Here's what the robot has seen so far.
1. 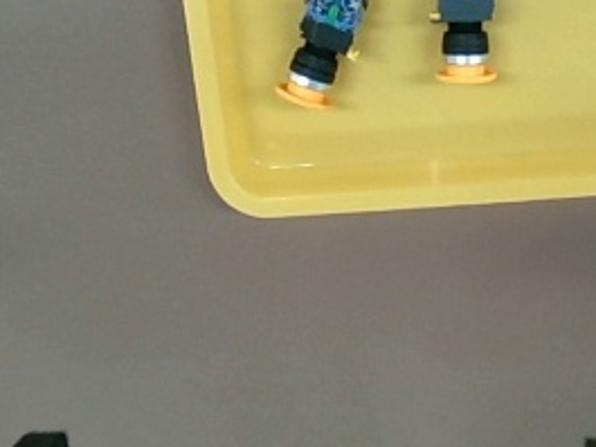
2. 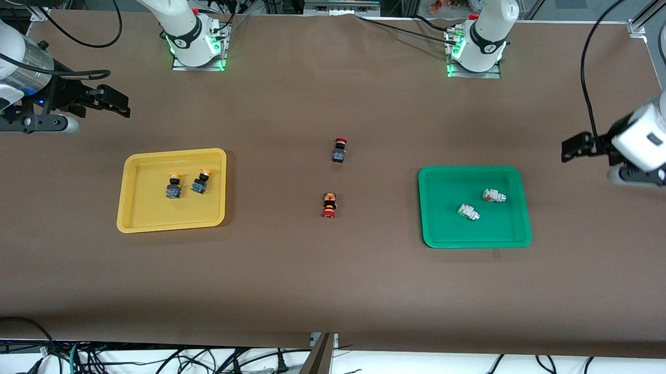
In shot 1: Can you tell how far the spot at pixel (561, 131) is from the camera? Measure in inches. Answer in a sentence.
The spot at pixel (561, 131) appears at a camera distance of 22.0 inches.

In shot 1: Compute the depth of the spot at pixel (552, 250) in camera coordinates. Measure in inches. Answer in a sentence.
In camera coordinates, the spot at pixel (552, 250) has a depth of 23.2 inches.

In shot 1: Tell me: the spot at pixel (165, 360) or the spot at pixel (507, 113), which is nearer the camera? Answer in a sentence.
Between the spot at pixel (165, 360) and the spot at pixel (507, 113), the one closer to the camera is the spot at pixel (507, 113).

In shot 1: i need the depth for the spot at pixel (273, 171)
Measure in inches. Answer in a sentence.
The distance between the camera and the spot at pixel (273, 171) comes out to 23.2 inches.

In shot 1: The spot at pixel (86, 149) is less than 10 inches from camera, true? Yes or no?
no

